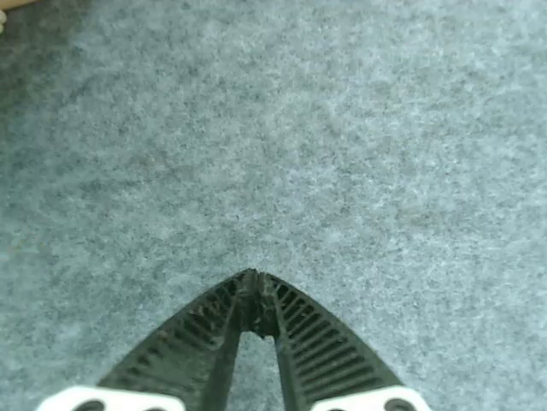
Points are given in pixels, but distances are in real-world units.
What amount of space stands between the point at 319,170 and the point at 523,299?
0.09 meters

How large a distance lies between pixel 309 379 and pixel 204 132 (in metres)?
0.10

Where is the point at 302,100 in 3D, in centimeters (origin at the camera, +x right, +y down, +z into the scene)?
(0.7, -4.1, 14.9)

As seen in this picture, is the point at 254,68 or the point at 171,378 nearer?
the point at 171,378

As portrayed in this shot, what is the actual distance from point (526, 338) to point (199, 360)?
11.6 cm

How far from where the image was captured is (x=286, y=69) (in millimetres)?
151

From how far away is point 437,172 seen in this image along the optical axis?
14.3cm

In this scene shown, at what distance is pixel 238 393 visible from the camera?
13.1cm

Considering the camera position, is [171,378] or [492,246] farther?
[492,246]

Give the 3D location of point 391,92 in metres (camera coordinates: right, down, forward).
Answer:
(0.042, -0.043, 0.149)

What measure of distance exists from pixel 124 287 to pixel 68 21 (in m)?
0.11

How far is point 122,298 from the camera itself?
0.14 meters

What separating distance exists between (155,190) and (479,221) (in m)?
0.12

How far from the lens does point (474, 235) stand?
140 mm

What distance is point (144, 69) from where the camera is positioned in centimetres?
15.2

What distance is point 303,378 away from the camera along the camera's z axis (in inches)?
3.02

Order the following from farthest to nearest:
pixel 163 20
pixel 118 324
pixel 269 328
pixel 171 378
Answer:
pixel 163 20 → pixel 118 324 → pixel 269 328 → pixel 171 378

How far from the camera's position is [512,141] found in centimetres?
14.5

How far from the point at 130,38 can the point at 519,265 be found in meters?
0.17

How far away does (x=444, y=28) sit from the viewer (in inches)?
6.03

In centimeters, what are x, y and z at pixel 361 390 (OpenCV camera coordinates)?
(1.5, 3.5, 7.4)

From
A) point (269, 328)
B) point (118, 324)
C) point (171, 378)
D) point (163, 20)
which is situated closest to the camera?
point (171, 378)
